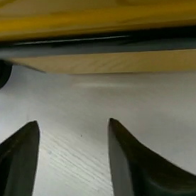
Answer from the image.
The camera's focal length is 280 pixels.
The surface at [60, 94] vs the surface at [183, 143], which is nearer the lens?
the surface at [183, 143]

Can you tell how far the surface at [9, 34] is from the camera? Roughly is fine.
0.12 m

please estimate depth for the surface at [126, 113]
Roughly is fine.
0.24 m

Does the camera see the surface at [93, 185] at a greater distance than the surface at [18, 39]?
yes

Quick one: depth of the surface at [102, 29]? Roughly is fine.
0.12 m

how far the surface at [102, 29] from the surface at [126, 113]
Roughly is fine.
0.13 m

